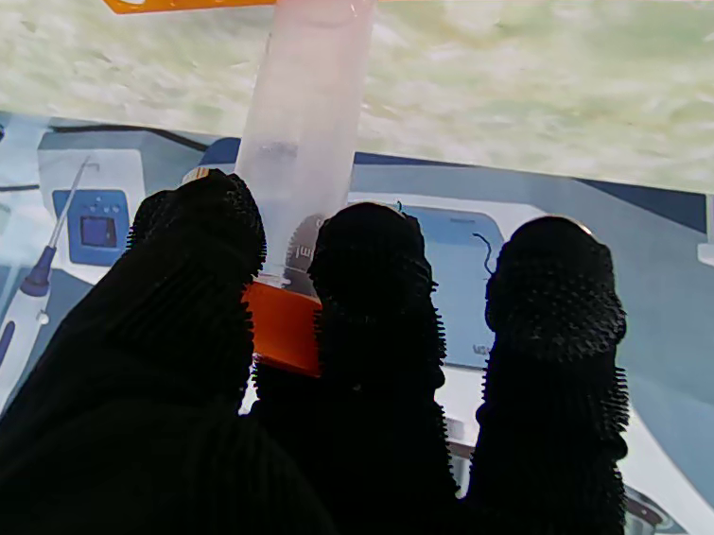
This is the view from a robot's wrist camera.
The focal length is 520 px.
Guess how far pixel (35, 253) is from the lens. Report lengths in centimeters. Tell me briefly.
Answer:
The distance between the lens and pixel (35, 253) is 59.6 cm.
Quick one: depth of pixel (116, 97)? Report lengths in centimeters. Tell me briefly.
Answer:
The z-distance from the camera to pixel (116, 97) is 40.3 cm.
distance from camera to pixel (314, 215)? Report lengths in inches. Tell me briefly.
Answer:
Along the camera's viewing axis, pixel (314, 215) is 5.1 in out.
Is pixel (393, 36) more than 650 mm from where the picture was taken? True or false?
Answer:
False.
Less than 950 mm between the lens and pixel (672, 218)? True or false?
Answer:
True.
